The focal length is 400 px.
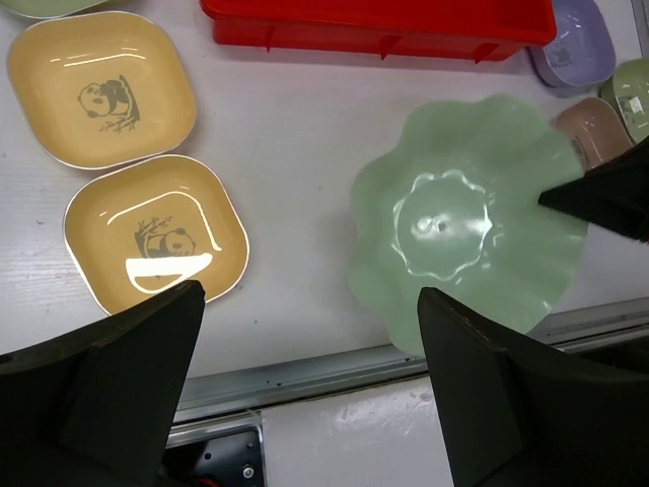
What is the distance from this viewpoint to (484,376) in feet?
0.286

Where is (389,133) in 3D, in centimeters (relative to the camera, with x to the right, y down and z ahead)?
(8.0, -13.9, 48.7)

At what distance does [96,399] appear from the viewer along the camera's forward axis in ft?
0.270

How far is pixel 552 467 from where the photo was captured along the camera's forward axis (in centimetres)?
6.6

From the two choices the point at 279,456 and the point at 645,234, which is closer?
the point at 645,234

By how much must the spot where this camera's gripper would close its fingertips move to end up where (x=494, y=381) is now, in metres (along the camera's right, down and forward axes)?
(0.041, 0.011, -0.068)

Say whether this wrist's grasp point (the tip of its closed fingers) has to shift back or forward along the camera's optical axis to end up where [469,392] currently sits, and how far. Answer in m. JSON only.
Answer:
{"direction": "back", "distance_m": 0.053}

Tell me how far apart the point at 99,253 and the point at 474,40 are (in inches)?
18.45

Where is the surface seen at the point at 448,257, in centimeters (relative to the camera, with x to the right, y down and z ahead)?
(11.9, 1.0, 38.2)

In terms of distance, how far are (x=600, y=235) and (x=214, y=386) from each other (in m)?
0.570

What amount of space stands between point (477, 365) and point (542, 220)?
321mm

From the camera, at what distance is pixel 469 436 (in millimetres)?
96

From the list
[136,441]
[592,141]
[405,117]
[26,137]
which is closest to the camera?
[136,441]

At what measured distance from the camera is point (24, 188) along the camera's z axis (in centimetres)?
36.0

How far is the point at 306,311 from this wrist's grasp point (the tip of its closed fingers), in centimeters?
28.4

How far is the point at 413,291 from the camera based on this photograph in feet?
1.224

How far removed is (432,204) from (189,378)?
0.286 metres

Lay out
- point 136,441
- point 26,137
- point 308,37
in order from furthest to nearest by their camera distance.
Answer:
point 308,37 > point 26,137 > point 136,441

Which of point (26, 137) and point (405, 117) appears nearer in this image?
point (26, 137)

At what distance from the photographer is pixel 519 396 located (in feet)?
0.235

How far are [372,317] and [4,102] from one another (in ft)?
1.373

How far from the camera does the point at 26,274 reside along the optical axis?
0.353 meters

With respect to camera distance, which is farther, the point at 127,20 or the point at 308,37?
the point at 308,37

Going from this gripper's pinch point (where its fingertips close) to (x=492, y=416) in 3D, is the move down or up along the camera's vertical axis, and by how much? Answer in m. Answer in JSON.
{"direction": "down", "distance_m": 0.019}

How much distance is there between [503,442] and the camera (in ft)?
0.256

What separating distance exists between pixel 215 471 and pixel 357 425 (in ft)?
0.489

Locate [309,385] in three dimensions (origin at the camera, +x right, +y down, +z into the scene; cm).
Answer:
(-1.6, 14.6, 42.3)
